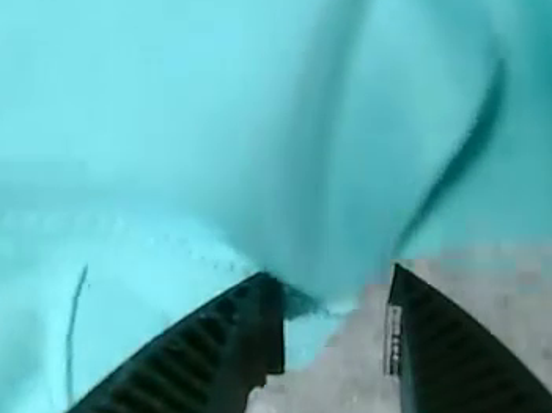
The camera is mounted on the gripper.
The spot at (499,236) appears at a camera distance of 0.130m.
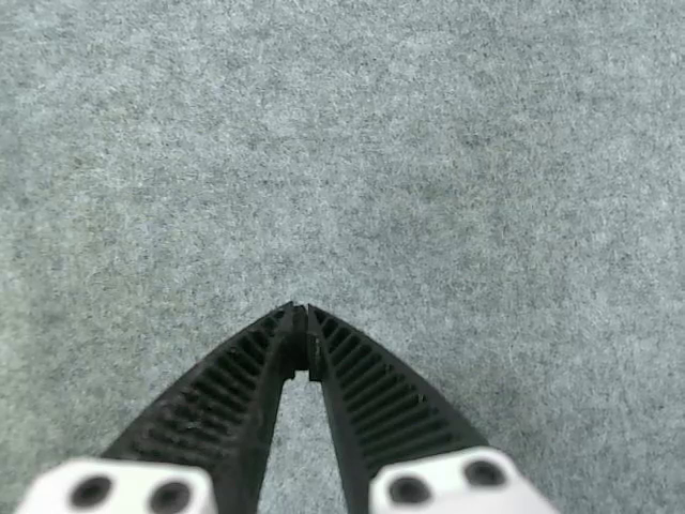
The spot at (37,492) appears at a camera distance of 0.071m.
